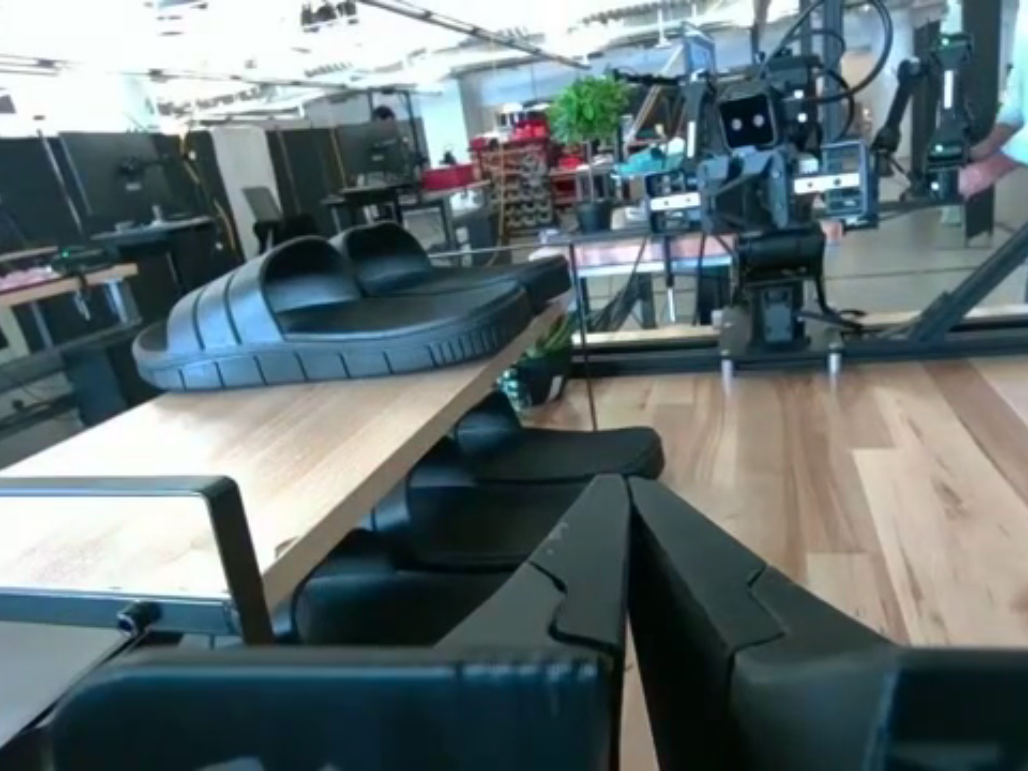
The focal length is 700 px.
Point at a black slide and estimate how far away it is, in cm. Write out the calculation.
Pixel: (279, 324)
Edge pixels: (165, 322), (524, 292)
Span in pixels = √((524 − 165)² + (322 − 292)²) = 360 px
Actual span ≈ 21.4 cm
Depth = focal length × actual span ÷ span in pixels = 700 × 21.4 ÷ 360 = 41.6 cm
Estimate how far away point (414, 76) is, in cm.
421.7
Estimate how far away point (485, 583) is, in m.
0.415
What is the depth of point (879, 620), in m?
0.344
